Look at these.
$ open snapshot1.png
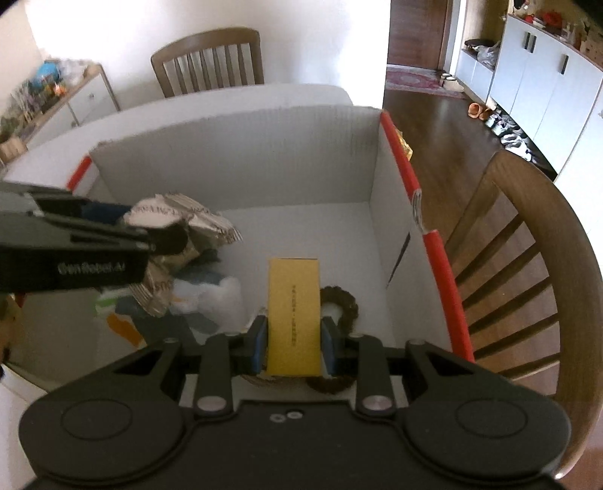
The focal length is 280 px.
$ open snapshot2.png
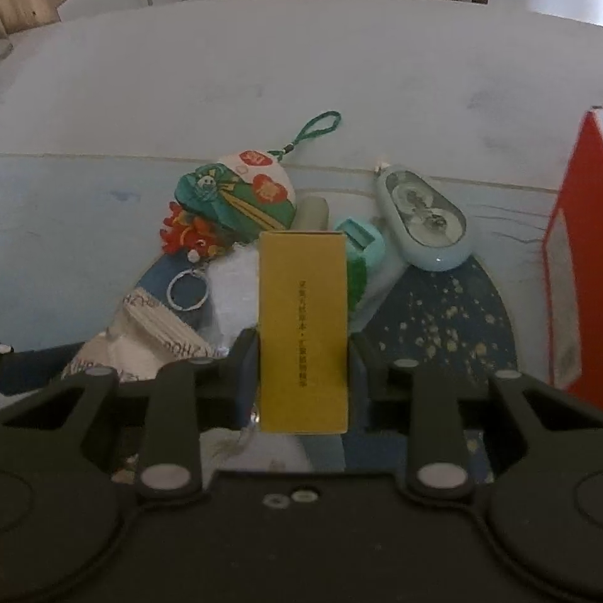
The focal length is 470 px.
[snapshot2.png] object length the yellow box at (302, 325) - 0.064m
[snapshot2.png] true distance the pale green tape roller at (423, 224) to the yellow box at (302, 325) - 0.164m
